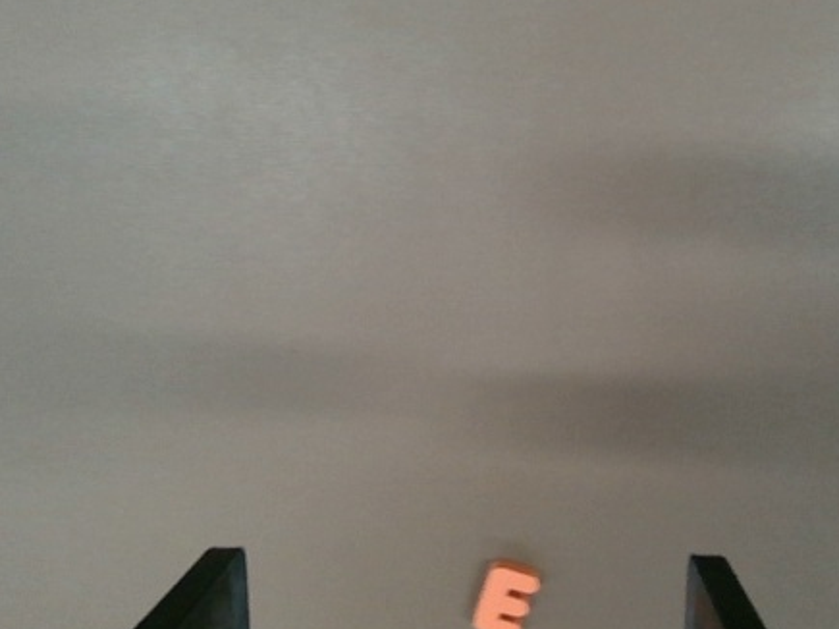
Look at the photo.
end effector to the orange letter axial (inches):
6
